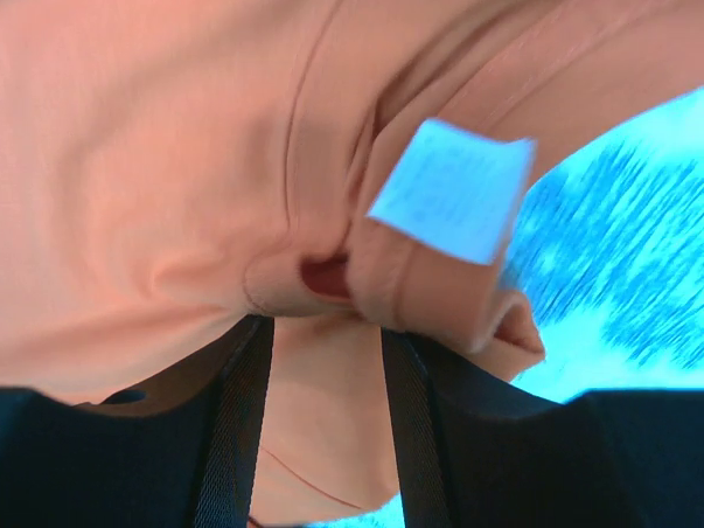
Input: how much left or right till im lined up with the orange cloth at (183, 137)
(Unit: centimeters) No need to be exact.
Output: From here, 4 cm left.
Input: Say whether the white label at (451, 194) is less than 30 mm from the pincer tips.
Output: no
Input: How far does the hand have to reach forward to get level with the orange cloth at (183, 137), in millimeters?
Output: 25 mm ahead.
